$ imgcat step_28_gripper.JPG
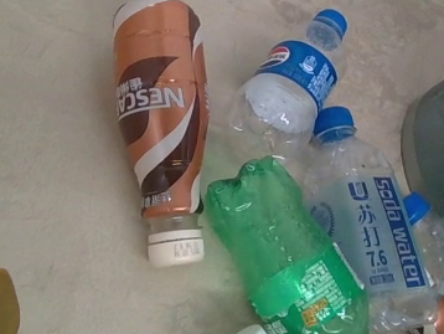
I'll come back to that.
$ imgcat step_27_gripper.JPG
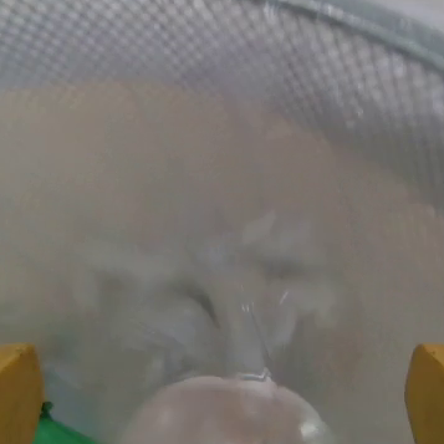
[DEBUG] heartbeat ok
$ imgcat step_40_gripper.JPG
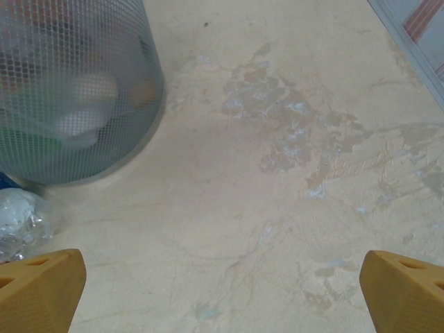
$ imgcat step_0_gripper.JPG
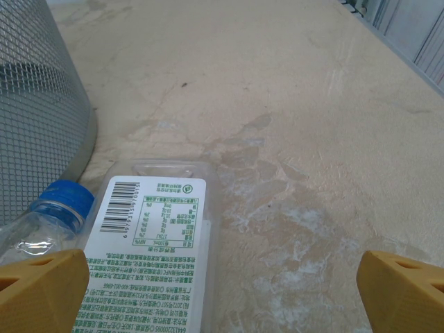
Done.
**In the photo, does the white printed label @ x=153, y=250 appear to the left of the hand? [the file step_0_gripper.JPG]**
Yes

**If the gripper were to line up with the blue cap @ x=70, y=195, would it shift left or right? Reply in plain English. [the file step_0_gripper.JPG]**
Looks like left.

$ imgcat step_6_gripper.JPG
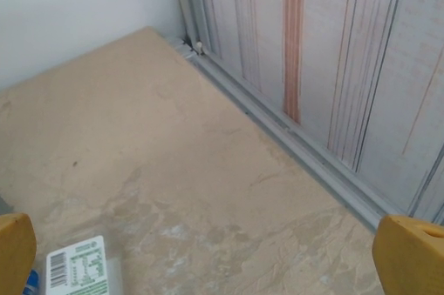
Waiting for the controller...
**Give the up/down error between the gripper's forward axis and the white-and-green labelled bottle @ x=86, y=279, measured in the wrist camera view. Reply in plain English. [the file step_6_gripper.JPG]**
Nudge it 18.5cm down.

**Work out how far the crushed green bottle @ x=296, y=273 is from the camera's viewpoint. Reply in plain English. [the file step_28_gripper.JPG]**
It's about 26.9cm away.

